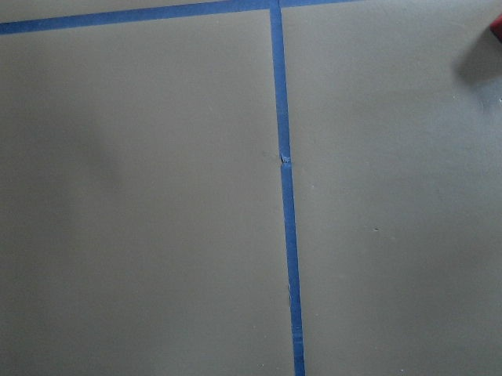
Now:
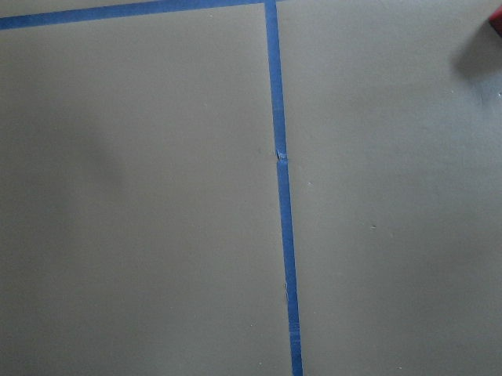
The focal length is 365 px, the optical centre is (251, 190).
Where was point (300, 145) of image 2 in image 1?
[304, 148]
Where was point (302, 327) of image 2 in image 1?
[305, 328]
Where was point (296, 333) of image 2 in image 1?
[299, 335]
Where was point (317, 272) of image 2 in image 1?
[320, 274]
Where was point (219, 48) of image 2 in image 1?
[224, 53]
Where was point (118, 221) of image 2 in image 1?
[123, 222]
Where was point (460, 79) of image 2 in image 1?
[461, 85]
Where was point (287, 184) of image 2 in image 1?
[291, 187]
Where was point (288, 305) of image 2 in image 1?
[291, 307]
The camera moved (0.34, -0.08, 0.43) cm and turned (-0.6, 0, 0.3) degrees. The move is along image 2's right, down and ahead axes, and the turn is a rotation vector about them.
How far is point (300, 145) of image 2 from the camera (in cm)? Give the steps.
Match in image 1: (304, 148)
Lens distortion: small
Corrected for the turn = (304, 148) rotated by (0.6, 0, -0.3) degrees = (304, 144)
Disparity in x = 304 - 300 = 4 px, too small to triangulate
Depth by eye ≈ 32.1 cm
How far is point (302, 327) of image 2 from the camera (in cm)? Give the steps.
Match in image 1: (305, 328)
Lens distortion: small
Corrected for the turn = (305, 328) rotated by (0.6, 0, -0.3) degrees = (305, 323)
Disparity in y = 323 - 327 = -4 px, too small to triangulate
Depth by eye ≈ 34.2 cm
